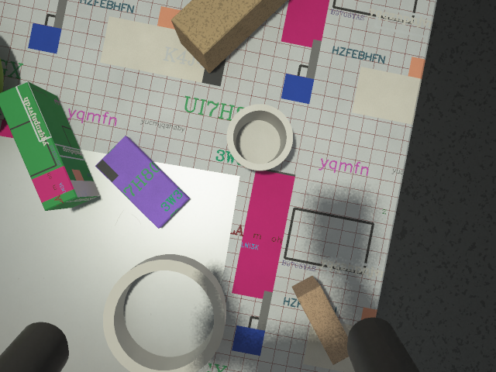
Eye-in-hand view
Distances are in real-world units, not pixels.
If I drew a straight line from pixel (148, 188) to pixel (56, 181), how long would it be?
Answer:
66mm
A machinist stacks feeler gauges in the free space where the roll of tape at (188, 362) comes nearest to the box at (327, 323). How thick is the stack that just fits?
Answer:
56mm
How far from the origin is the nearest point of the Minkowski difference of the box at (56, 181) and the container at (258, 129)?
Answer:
112mm
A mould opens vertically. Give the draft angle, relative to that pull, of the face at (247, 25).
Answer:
0 deg
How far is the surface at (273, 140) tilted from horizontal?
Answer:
0 deg
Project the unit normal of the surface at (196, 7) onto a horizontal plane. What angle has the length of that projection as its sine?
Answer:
0 deg
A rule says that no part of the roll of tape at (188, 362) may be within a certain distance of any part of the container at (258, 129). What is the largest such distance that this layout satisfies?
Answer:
85mm
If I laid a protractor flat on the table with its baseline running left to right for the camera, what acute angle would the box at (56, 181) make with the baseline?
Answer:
67 deg
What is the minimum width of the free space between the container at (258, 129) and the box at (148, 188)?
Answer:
48mm
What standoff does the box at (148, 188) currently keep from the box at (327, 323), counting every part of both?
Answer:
111mm
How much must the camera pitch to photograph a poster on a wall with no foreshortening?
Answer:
89 deg
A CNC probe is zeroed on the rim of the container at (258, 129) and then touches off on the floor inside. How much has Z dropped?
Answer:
32mm
